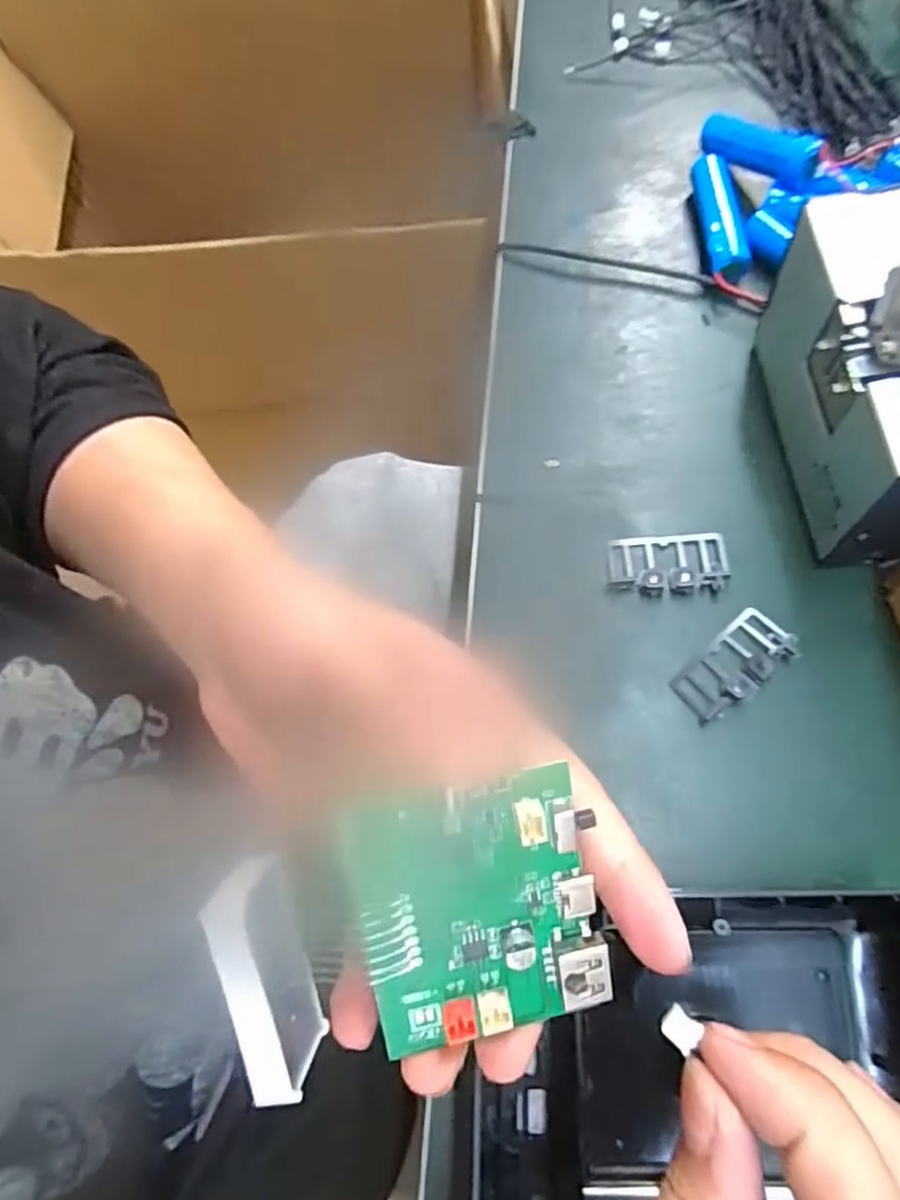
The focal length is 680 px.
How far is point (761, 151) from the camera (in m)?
0.33
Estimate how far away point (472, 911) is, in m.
0.13
